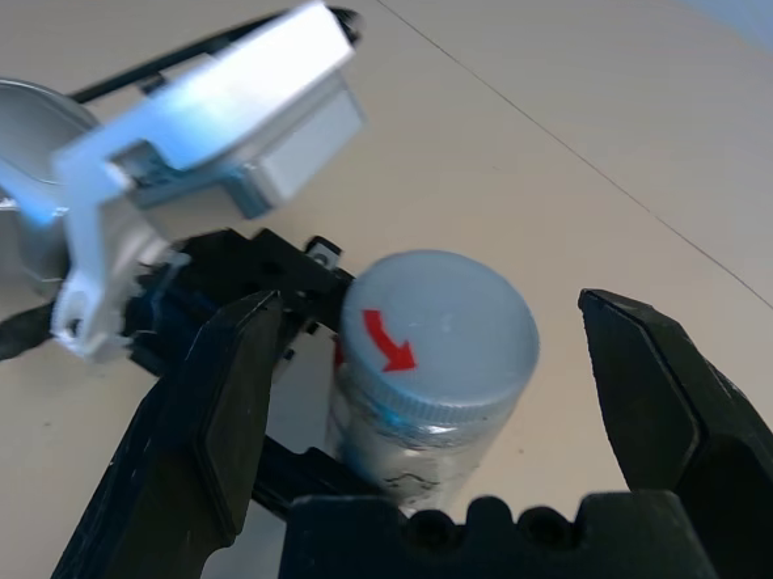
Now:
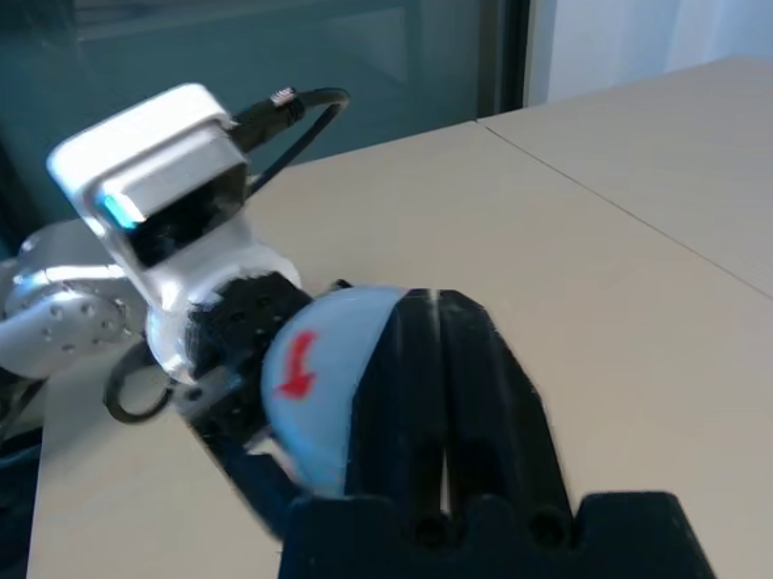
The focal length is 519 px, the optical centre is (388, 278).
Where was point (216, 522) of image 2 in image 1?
[44, 464]
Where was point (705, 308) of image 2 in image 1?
[577, 207]
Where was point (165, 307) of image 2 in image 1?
moved
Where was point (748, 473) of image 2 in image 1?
hidden
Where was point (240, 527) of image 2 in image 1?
[81, 467]
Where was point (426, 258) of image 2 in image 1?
hidden
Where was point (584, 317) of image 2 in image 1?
[470, 210]
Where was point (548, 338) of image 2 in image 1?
[435, 231]
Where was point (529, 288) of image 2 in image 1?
[412, 175]
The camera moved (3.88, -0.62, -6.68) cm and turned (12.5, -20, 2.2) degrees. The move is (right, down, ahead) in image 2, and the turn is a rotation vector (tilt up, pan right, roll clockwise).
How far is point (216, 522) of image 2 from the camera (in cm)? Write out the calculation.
Same point in image 1: (44, 464)
Lens distortion: small
With the camera's turn undone = (44, 464) rotated by (-12.5, 20, -2.2) degrees = (251, 574)
Parallax in y = 574 - 522 = 52 px
Pixels from centre = 574 - 278 = 296 px
Depth = (focal length * move down - pixels from centre * move ahead) / parallax = (519 * (-0.62) - 296 * (-6.68)) / 52 = (-321.78 - (-1977.28)) / 52 = 1655.5 / 52 = 31.8 cm
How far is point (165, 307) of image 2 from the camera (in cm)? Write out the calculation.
Same point in image 1: it moved, so can't triangulate
Estimated depth ~ 20.7 cm
